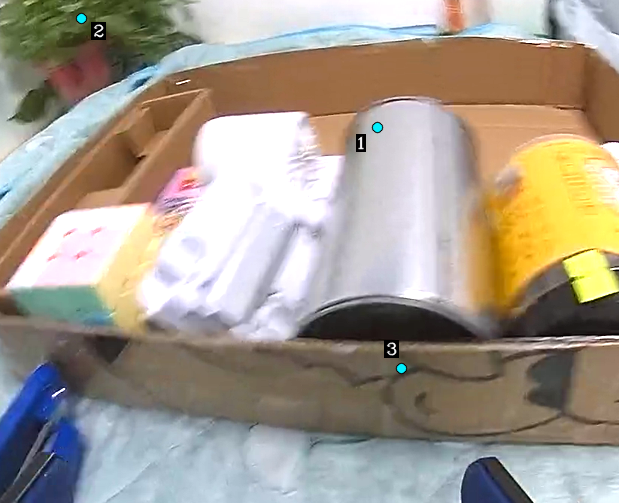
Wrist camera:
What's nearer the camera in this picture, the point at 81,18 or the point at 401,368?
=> It looks like the point at 401,368 is nearer.
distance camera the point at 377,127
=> Estimated at 243 mm.
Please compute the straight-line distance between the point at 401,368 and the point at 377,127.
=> They're about 138 mm apart.
